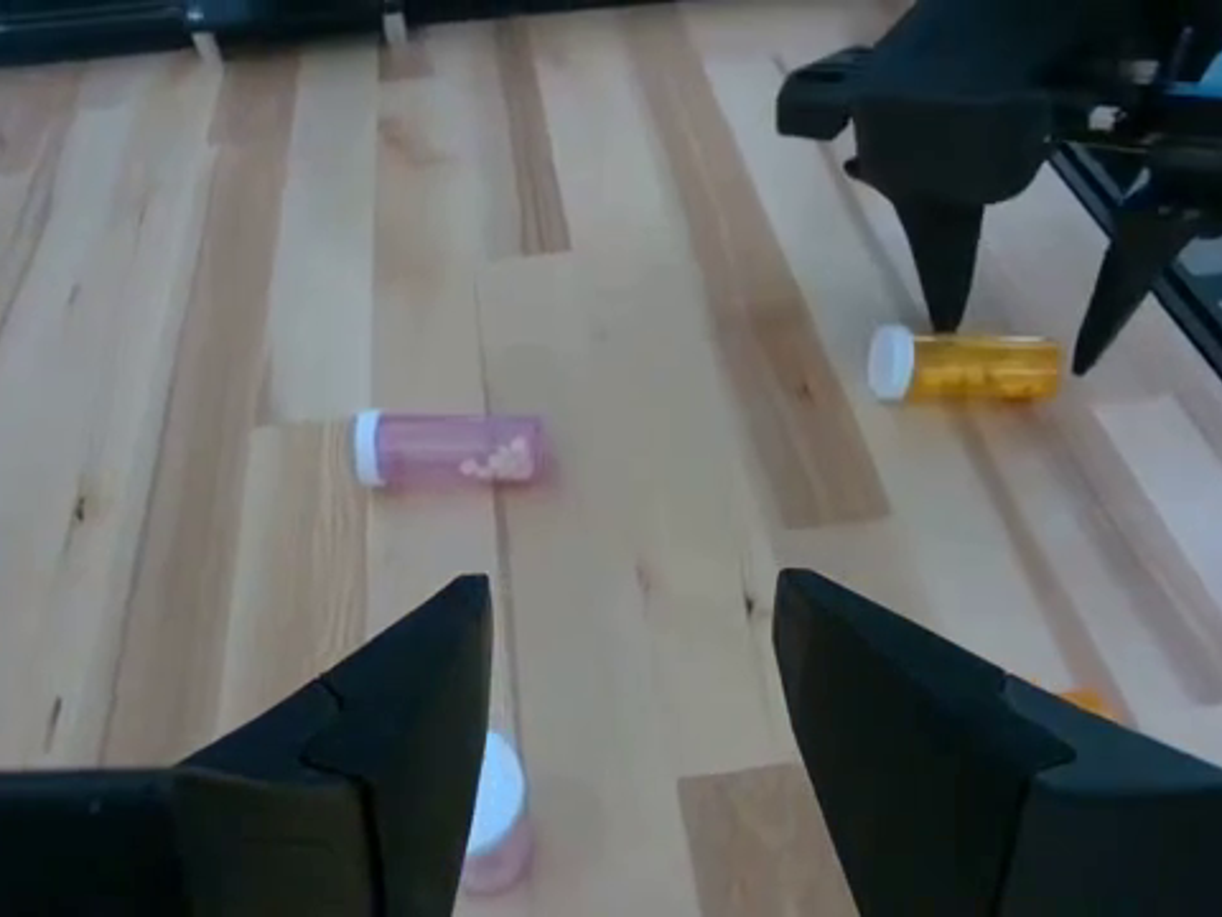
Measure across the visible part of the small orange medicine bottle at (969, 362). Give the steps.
Real size ≈ 6.7 cm
Opposite edges: (869, 362), (1060, 362)
Apparent size = 1060 − 869 = 191 px
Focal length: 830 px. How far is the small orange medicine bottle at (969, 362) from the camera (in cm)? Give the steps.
Depth = focal length × real size / apparent size = 830 × 6.7 / 191 = 29.1 cm
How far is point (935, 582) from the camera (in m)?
0.262
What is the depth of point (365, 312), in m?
0.345
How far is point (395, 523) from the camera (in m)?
0.282
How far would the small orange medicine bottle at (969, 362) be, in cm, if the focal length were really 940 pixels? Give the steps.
Depth = focal length × real size / apparent size = 940 × 6.7 / 191 = 33.0 cm
